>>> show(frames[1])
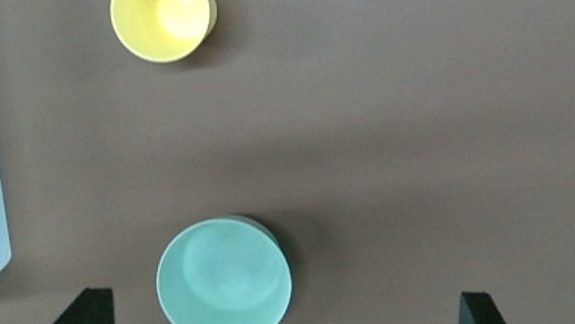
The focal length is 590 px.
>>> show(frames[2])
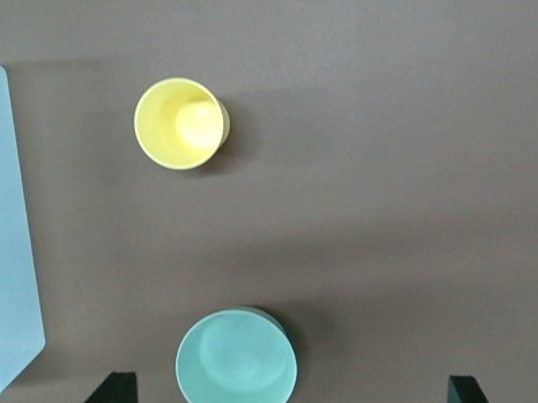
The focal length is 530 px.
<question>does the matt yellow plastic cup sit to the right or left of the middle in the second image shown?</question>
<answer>left</answer>
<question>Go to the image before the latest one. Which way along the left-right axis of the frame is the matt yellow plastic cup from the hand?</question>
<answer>left</answer>
